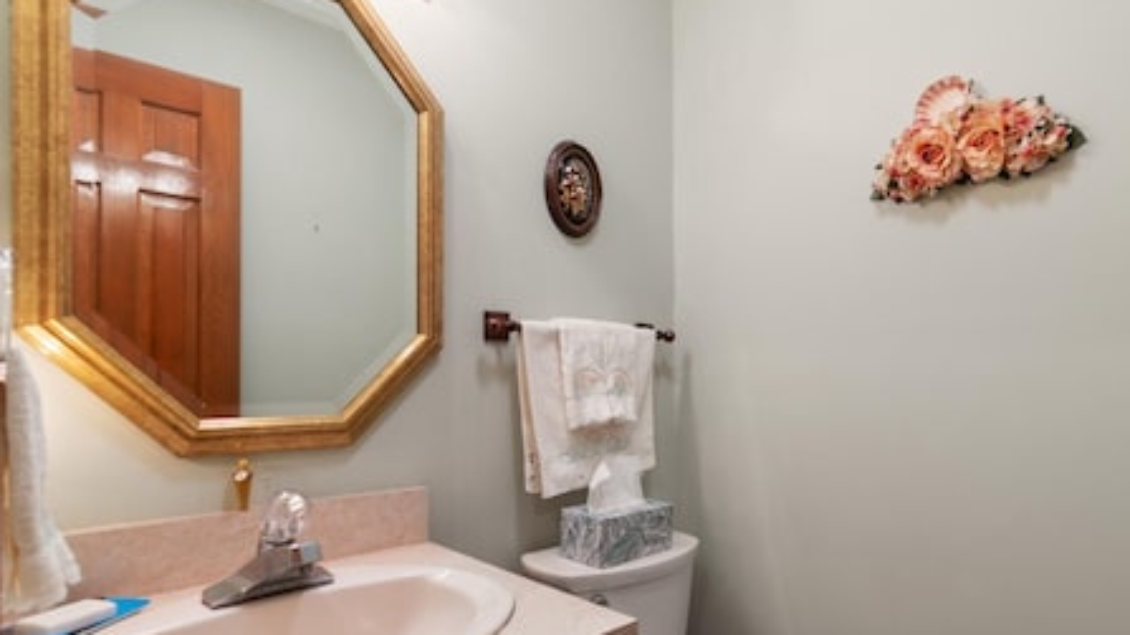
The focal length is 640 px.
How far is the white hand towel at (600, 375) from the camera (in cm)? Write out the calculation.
Endpoints: (597, 320), (597, 428)
True size: about 24.4 cm
Apparent size = 428 - 320 = 108 px
Depth = focal length * true size / apparent size = 640 * 24.4 / 108 = 144.6 cm
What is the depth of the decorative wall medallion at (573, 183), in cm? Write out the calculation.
Endpoints: (573, 140), (573, 239)
True size: about 23.4 cm
Apparent size = 239 - 140 = 99 px
Depth = focal length * true size / apparent size = 640 * 23.4 / 99 = 151.3 cm
